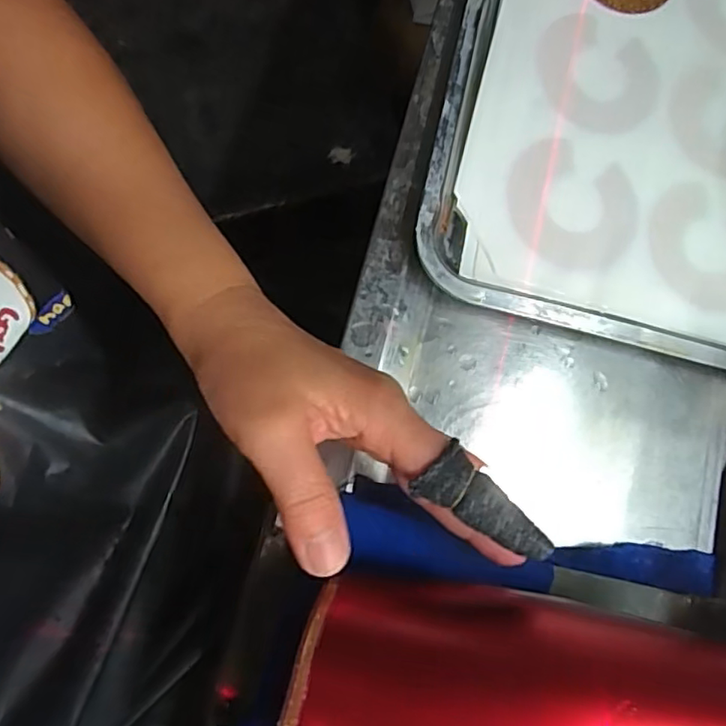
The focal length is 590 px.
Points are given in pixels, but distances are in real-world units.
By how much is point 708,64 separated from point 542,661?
1.319ft

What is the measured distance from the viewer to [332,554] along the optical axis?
222 millimetres

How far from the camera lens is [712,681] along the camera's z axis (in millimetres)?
208

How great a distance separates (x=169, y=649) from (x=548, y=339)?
10.78 inches

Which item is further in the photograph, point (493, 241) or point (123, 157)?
point (493, 241)

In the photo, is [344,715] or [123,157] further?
[123,157]

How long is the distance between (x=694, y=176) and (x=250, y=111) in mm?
538

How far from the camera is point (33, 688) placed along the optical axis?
0.314 metres

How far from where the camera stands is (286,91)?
71.9cm

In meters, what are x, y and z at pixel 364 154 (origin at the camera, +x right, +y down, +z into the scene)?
(0.007, -0.262, 0.738)

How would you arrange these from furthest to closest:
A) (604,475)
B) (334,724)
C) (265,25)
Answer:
1. (265,25)
2. (604,475)
3. (334,724)

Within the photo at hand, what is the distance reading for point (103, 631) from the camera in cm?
30.6

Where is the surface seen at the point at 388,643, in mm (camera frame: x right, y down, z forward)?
(11, 107, 233)

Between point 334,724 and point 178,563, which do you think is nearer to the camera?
point 334,724

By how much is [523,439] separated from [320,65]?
0.559 m

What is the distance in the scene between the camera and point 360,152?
29.06 inches

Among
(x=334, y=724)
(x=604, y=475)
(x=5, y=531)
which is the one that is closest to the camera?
(x=334, y=724)

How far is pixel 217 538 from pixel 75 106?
23.8cm

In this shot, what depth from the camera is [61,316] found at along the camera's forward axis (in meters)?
0.271

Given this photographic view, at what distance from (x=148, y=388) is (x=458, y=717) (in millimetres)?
204

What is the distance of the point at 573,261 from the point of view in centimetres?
34.8

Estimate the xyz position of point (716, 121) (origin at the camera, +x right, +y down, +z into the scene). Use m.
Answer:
(0.246, -0.167, 0.378)

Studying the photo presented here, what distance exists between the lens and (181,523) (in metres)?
0.361
